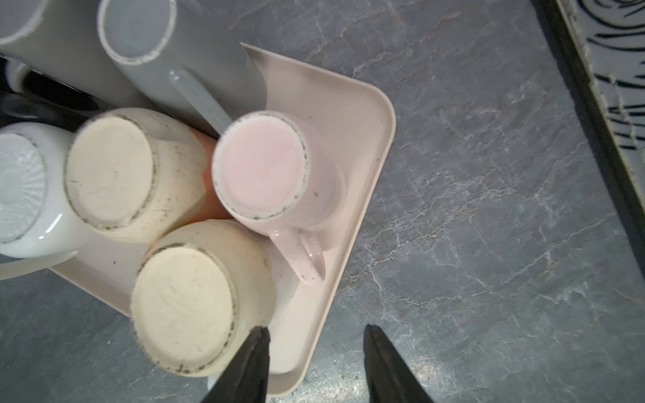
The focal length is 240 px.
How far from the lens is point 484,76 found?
206mm

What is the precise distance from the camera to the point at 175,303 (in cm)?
12.9

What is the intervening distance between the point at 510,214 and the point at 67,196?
0.318 metres

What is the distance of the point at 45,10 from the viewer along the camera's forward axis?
128 mm

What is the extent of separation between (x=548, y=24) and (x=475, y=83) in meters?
0.071

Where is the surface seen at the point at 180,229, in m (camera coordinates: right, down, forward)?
(-0.086, 0.016, 0.140)

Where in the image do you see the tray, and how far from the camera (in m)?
(352, 121), 0.214 m

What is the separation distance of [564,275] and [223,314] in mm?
252

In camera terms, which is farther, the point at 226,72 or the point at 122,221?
the point at 226,72

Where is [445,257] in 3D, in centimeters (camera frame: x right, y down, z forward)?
(10.4, 4.4, 20.2)

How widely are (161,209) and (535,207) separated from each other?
10.88 inches

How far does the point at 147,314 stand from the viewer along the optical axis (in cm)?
13.0

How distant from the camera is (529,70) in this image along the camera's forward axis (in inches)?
7.95

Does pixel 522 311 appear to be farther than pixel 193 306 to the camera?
Yes

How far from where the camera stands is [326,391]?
20.9cm

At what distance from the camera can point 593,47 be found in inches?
9.14

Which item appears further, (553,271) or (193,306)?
(553,271)

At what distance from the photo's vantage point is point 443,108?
20.9 centimetres
